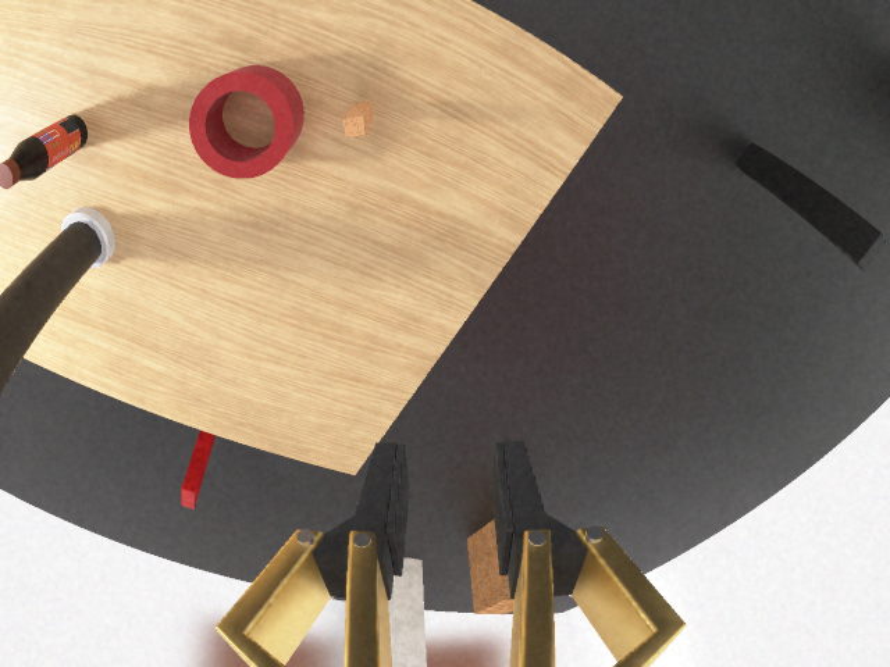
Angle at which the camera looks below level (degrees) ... 49
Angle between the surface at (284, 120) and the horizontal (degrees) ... 1
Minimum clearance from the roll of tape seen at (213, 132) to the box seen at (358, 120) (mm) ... 54
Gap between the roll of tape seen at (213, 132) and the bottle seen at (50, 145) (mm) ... 177
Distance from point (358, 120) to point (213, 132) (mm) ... 167
